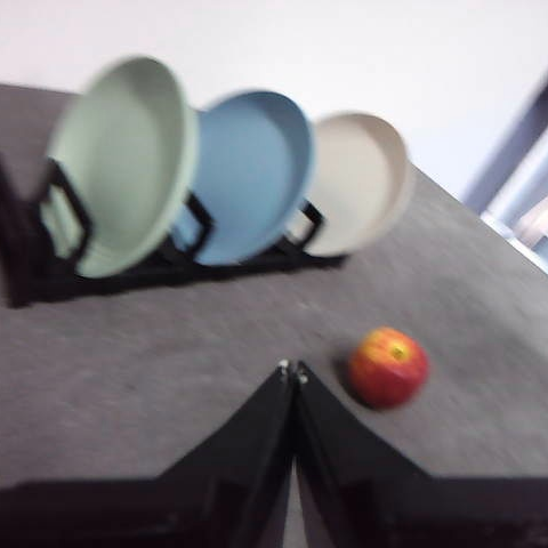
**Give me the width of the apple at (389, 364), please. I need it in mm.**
69 mm

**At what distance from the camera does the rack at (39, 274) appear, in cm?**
43.4 cm

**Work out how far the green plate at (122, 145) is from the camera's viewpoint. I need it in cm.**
49.0 cm

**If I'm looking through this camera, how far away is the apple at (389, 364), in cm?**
47.5 cm

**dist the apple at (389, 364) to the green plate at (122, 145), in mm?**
322 mm

